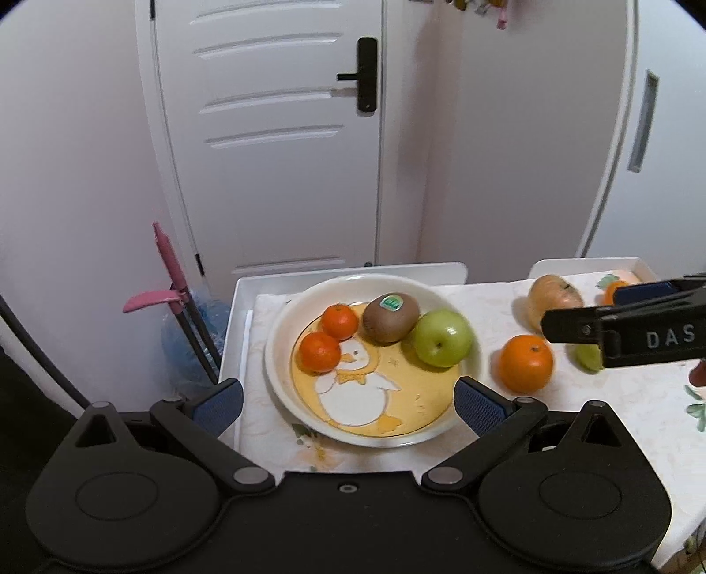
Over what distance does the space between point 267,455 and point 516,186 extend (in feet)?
2.397

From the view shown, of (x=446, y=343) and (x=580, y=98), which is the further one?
(x=580, y=98)

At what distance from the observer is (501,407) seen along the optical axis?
0.097 meters

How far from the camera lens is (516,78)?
53.4cm

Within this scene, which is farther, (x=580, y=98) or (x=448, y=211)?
(x=448, y=211)

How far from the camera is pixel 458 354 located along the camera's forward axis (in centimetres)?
28.3

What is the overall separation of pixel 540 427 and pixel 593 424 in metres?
0.018

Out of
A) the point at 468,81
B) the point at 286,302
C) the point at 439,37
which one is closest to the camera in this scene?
the point at 286,302

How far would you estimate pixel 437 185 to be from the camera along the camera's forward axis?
1.122 m

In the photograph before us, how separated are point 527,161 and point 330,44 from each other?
28.93 inches

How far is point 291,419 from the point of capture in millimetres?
264

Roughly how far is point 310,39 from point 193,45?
1.302ft

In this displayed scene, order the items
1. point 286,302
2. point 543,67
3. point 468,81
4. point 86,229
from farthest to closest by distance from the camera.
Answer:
point 468,81 → point 86,229 → point 543,67 → point 286,302

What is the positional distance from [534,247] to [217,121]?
104.8cm

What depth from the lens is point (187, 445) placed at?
2.68 inches

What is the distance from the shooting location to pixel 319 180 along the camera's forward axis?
115.9cm

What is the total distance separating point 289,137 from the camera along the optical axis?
102.8 centimetres

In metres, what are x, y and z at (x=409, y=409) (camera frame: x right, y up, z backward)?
(0.051, -0.090, -0.272)

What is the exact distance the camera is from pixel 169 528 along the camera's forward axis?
0.133 ft

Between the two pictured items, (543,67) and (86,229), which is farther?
(86,229)

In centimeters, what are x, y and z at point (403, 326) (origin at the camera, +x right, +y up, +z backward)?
(5.0, -1.9, -31.0)

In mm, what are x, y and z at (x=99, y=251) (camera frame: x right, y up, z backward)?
(-652, 142, -667)

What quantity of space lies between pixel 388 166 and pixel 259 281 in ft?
3.170
